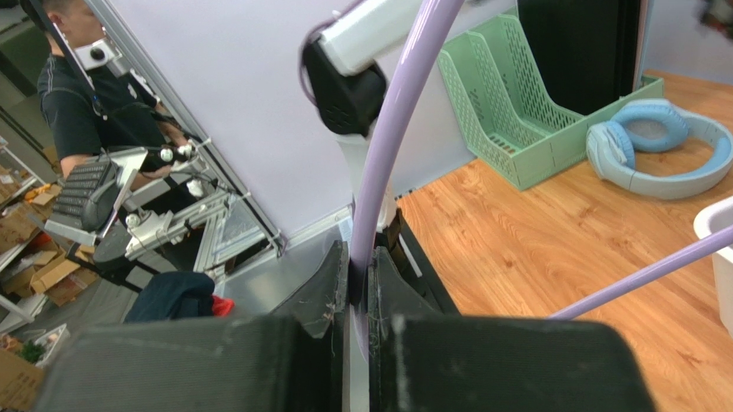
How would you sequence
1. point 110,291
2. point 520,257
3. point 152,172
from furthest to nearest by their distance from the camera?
point 110,291
point 152,172
point 520,257

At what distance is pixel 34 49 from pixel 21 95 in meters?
0.600

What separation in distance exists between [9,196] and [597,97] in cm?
495.9

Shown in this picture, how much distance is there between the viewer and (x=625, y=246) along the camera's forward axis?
592 mm

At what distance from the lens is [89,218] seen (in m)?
0.654

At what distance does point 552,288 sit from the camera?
590 mm

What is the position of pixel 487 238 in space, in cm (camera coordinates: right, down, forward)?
(23.3, 6.2, 73.0)

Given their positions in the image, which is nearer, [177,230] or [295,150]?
[295,150]

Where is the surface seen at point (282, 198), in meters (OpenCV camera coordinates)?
(-0.215, -0.020, 0.971)

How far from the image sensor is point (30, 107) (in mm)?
4339

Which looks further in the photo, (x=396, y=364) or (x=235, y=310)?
(x=235, y=310)

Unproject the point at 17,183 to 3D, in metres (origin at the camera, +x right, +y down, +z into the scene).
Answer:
(-3.589, -0.228, 3.835)

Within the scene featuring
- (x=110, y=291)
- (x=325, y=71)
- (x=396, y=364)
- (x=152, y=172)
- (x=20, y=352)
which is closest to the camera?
(x=396, y=364)

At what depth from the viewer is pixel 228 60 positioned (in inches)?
31.13

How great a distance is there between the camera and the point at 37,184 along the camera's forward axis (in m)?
4.033

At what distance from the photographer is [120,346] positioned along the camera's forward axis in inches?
1.30

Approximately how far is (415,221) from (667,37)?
2.327 feet

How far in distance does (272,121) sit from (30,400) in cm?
267.0

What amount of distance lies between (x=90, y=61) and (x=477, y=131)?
0.793 meters

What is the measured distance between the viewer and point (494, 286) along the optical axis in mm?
638

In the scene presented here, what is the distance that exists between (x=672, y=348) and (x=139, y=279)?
78.37 inches

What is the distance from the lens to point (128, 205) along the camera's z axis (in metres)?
0.859

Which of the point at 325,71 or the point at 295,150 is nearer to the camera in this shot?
the point at 325,71
